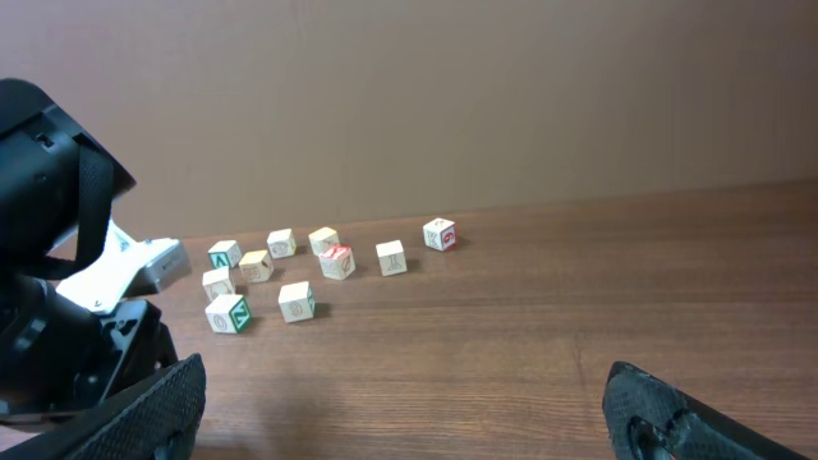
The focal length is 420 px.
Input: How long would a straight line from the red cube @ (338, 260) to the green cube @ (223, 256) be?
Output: 7.4 inches.
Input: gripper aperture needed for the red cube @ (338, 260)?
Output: 1.6 inches.
